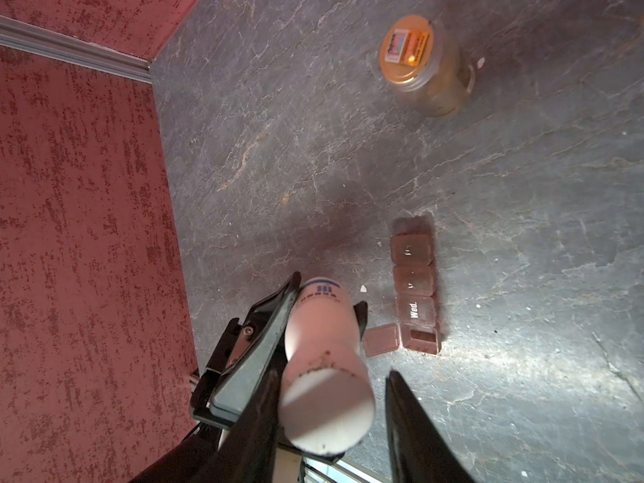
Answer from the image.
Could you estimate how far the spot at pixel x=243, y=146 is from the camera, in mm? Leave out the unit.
449

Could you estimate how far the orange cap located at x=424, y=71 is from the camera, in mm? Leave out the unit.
170

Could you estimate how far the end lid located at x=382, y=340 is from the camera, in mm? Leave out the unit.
283

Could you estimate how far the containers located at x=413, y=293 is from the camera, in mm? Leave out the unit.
269

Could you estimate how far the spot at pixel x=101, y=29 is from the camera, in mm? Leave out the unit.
551

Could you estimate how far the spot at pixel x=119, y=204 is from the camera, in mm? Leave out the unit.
632

